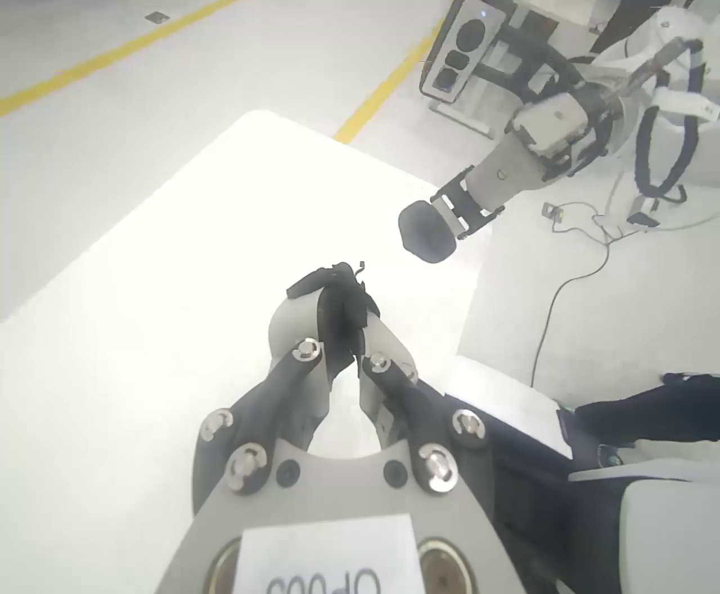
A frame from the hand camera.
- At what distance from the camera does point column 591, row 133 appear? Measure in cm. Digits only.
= 16.8
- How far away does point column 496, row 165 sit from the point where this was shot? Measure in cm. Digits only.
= 18.5
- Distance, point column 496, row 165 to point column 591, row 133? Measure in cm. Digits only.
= 5.7
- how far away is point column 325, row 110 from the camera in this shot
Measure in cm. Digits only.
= 164.7
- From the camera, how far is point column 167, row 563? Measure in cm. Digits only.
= 27.2
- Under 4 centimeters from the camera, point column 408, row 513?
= no
